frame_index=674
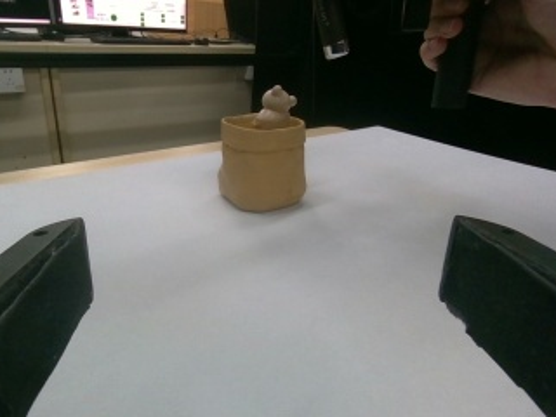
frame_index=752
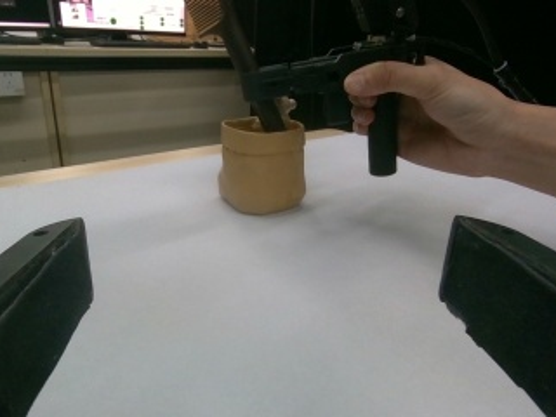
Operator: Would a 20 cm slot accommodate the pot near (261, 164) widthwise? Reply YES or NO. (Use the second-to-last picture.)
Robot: YES
